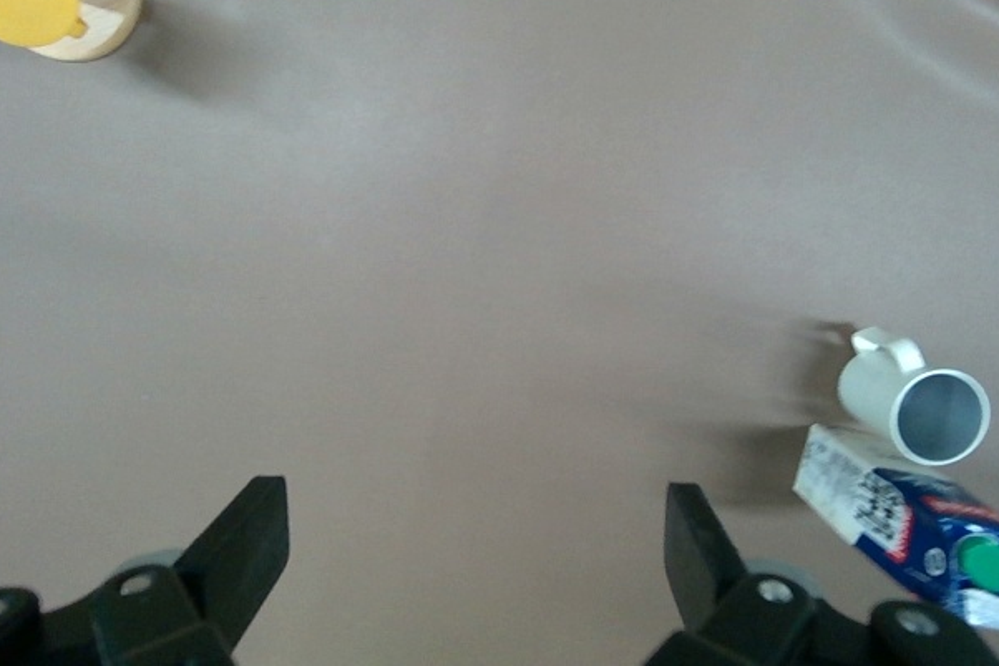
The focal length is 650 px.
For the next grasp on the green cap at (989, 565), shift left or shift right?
right
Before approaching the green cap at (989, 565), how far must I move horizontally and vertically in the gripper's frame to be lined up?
right: 324 mm, then down: 154 mm
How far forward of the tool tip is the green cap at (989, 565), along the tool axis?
248 mm
